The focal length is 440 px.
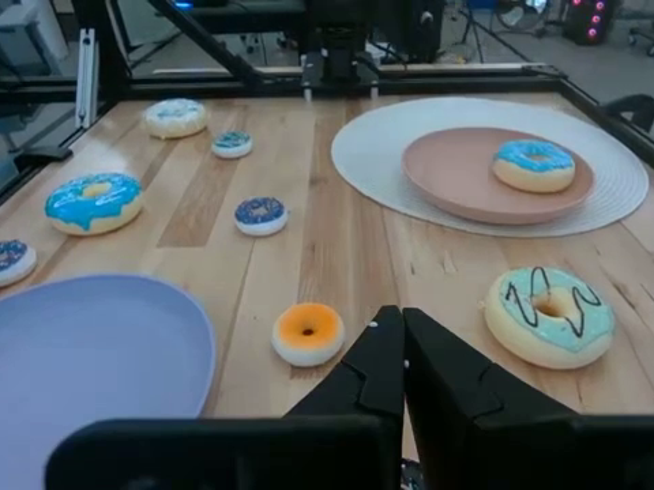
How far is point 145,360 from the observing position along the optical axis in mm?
297

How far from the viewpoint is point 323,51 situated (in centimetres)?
69.3

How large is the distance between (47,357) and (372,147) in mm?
397

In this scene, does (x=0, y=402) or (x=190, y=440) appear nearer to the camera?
(x=190, y=440)

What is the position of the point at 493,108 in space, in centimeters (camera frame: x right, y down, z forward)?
(25.0, -20.4, 64.6)

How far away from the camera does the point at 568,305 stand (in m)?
0.29

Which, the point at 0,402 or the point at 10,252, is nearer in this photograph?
the point at 0,402

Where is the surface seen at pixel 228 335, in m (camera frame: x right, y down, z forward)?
(-0.069, 0.064, 0.319)

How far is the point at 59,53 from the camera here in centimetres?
205.7

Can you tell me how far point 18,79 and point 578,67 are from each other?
364.4 centimetres

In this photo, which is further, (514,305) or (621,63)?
(621,63)

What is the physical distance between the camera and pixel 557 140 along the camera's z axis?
0.55 m

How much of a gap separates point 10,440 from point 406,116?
1.825 feet

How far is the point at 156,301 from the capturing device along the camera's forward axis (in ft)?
1.08

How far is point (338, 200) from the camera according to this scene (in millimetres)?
458

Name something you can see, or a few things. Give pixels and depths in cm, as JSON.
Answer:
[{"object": "orange donut", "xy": [307, 331], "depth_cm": 30.3}, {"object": "teal drizzled donut", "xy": [548, 312], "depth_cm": 29.5}]

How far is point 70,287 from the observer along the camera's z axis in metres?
0.34

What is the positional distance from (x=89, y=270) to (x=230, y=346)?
16.1cm
